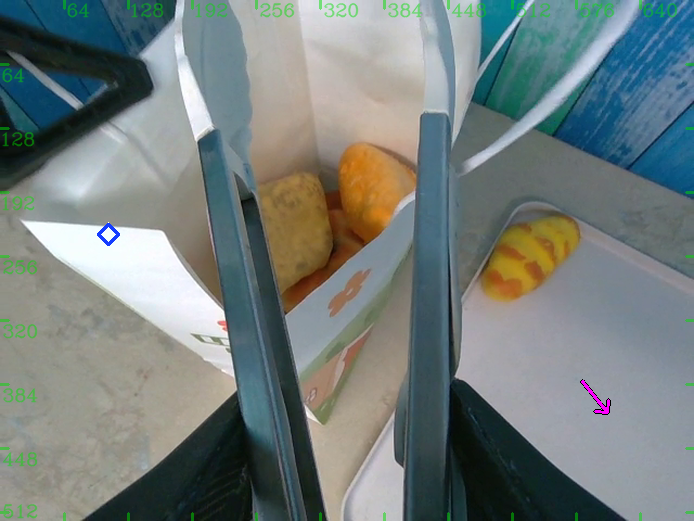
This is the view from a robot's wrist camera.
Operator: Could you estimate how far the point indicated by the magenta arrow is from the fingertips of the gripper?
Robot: 383 millimetres from the fingertips.
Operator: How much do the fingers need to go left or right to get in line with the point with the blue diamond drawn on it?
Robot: 89 millimetres to the left, more or less.
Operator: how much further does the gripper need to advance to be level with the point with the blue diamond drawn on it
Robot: Roughly 69 millimetres.
